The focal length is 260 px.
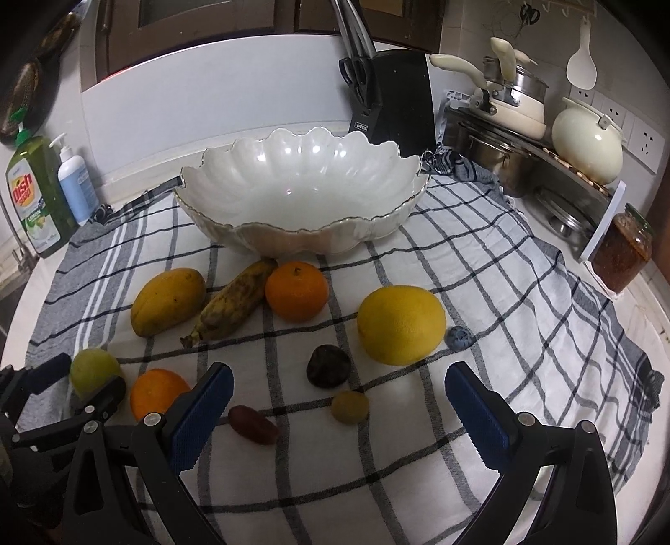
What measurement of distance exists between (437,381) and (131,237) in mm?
394

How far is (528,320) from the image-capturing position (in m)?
0.21

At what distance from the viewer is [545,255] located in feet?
0.89

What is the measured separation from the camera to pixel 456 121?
42.8cm

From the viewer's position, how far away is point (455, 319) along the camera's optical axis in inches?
8.25

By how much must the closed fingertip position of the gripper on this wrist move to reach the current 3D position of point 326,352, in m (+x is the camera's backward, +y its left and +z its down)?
(-0.030, 0.009, 0.004)

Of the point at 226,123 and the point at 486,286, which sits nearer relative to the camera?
the point at 486,286

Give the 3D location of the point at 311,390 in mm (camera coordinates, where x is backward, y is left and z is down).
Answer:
(-164, 18, 68)

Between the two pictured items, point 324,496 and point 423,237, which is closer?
point 324,496

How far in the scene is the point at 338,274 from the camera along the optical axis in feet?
0.78

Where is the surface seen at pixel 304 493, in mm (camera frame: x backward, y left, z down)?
(-117, 20, 121)

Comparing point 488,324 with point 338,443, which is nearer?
point 338,443

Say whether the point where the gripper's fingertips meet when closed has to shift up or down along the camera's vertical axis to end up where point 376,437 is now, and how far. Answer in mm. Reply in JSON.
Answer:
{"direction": "down", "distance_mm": 58}

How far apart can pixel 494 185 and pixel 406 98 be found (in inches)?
8.80

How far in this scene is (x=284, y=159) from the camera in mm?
351

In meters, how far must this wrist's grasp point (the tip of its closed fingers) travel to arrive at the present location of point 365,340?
0.04

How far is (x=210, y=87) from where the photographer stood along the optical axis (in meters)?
0.30

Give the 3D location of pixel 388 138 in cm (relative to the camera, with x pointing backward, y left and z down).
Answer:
(-38.2, -8.5, -25.3)

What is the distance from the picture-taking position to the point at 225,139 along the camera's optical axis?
0.38 metres

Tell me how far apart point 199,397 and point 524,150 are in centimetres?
55.9

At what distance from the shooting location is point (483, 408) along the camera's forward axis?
0.07 metres

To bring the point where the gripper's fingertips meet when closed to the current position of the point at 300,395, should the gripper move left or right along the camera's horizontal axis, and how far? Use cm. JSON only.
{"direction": "left", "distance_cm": 2.7}

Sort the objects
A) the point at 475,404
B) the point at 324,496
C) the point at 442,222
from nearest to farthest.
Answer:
the point at 475,404 < the point at 324,496 < the point at 442,222

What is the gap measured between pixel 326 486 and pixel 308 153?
40.2 centimetres

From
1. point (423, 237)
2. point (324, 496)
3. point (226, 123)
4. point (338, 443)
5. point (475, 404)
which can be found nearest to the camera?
point (475, 404)

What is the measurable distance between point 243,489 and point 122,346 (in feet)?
0.53

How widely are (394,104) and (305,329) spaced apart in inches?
14.75
